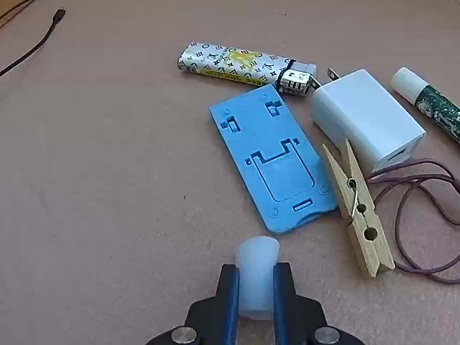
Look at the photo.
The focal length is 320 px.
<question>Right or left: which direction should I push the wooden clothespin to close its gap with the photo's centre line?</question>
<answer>Left.</answer>
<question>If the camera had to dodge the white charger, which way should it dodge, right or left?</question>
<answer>Left.</answer>
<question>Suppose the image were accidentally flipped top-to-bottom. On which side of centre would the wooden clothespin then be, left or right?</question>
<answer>Right.</answer>
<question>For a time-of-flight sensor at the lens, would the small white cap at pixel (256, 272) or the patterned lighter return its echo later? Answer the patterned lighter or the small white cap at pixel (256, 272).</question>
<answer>The patterned lighter.</answer>
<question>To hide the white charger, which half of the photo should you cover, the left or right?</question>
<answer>Right.</answer>
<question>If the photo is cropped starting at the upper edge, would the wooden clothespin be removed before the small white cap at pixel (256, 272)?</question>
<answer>Yes.</answer>
